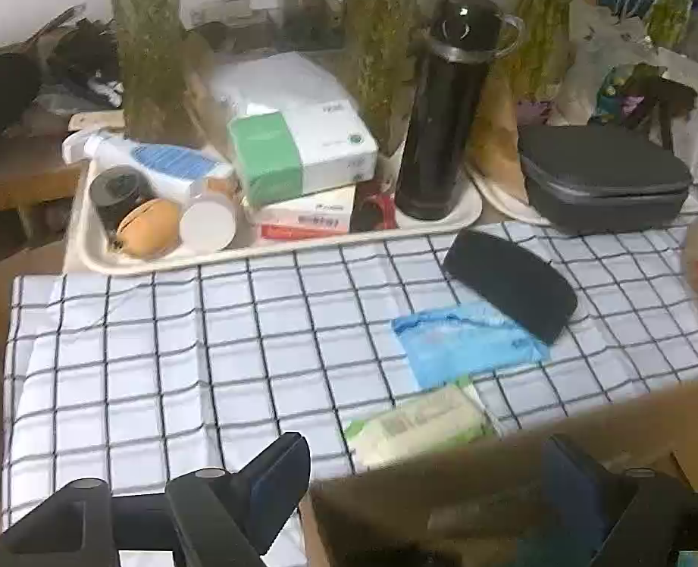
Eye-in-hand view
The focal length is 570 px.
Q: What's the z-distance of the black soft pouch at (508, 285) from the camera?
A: 0.493 m
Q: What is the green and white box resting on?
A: Another, smaller box
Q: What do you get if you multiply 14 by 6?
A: 84
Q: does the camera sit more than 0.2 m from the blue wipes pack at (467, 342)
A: yep
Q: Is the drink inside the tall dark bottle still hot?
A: The photo can't show whether there's a drink inside or how warm it is.
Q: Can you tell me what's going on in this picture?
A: A gripper is held over a table with a checked cloth, where packets, a dark curved object and a tray of household items are laid out beside an open cardboard box.
